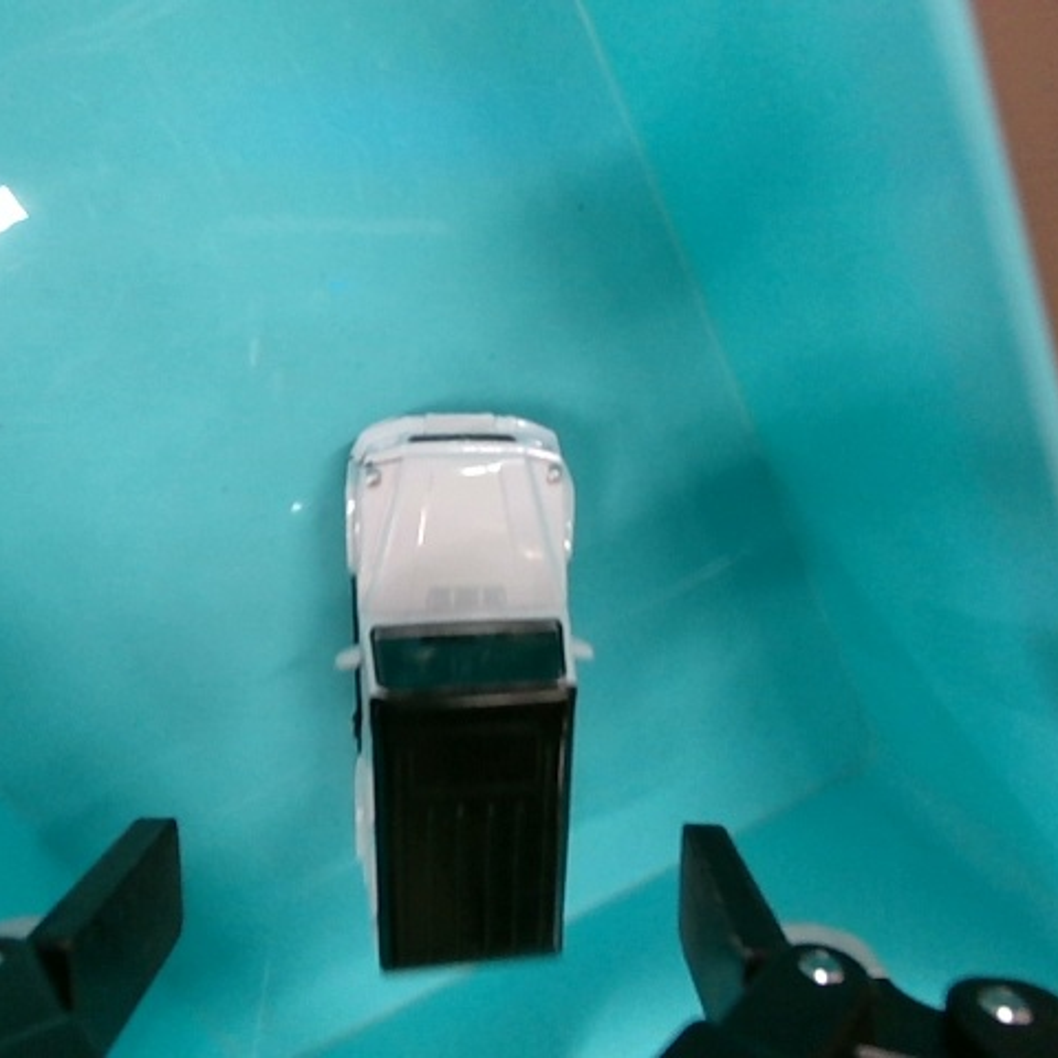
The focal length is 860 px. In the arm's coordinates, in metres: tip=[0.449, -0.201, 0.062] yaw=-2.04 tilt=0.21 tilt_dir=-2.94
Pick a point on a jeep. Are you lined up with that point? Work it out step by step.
Jeep: at (457, 598)
Going straight down, the gripper lands at: (433, 804)
Gap right in the picture ~ 0.007 m
Gap up in the picture ~ 0.039 m
Picture right, in the arm's axes = (cos(yaw), sin(yaw)) = (cos(-2.04), sin(-2.04)) = (-0.452, -0.892)
Picture up, in the arm's axes = (-sin(yaw), cos(yaw)) = (0.892, -0.452)
Move = gap right * picture right + gap up * picture up = 0.007 * (-0.452, -0.892) + 0.039 * (0.892, -0.452) = (0.032, -0.024) m
Goal = tip + move = (0.449, -0.201) + (0.032, -0.024) = (0.481, -0.225) m
Distance to move = sqrt(0.032**2 + (-0.024)**2) = 0.040 m
Lined up (within 0.02 m)? 0.040 >= 0.02, so no
